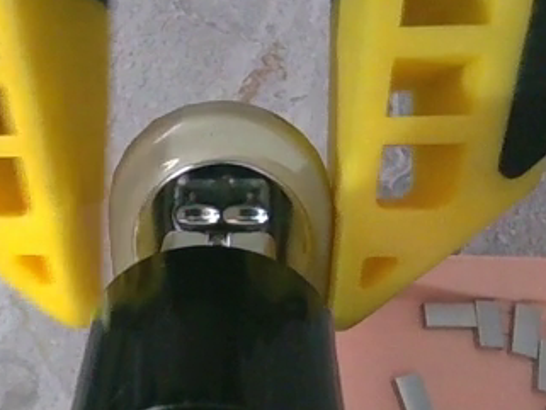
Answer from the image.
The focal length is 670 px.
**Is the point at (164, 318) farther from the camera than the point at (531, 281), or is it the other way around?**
point at (531, 281)

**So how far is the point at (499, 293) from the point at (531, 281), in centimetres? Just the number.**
1.7

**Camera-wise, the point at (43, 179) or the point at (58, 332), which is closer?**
point at (43, 179)

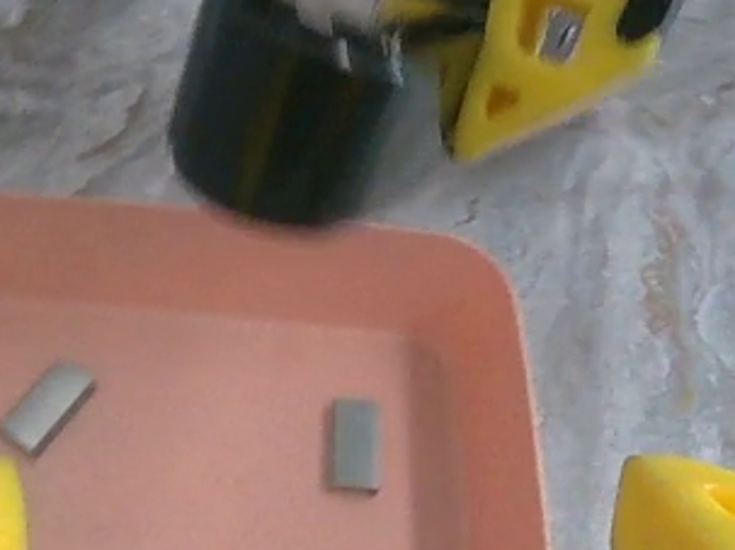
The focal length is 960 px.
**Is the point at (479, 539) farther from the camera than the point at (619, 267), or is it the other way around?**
point at (619, 267)

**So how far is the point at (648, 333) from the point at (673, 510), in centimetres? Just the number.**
23.8

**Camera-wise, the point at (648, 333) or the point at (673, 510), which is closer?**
point at (673, 510)

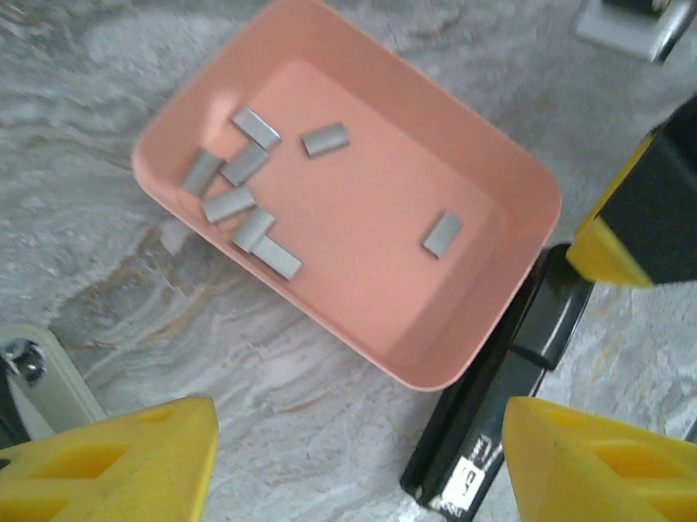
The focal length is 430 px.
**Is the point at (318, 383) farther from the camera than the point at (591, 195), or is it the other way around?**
point at (591, 195)

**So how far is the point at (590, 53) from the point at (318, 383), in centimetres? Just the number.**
28.0

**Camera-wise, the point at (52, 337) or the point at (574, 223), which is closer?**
point at (52, 337)

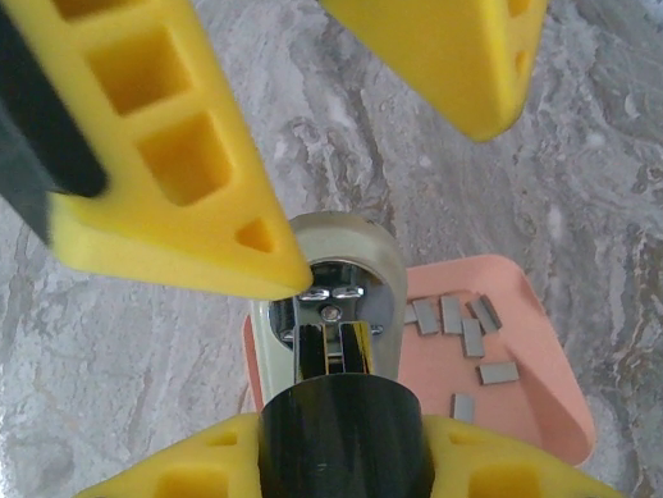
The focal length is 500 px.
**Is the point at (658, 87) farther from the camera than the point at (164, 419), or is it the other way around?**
point at (658, 87)

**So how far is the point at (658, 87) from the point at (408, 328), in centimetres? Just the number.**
39.2

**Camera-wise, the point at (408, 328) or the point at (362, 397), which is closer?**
point at (362, 397)

